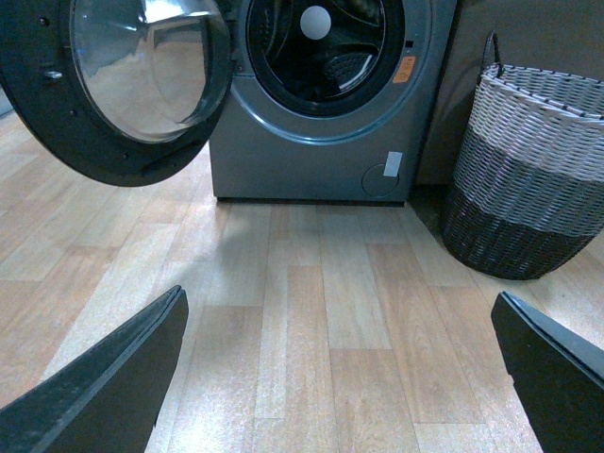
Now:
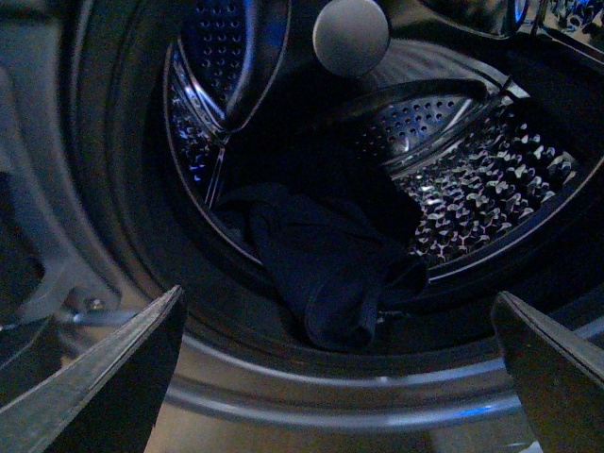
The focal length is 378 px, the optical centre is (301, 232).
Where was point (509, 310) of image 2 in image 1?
on the gripper
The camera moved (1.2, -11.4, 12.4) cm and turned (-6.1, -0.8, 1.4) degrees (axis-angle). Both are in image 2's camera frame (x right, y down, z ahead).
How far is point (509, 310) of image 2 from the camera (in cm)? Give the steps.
Same point in image 1: it moves with the camera, so can't triangulate
Depth ≈ 9.3 cm
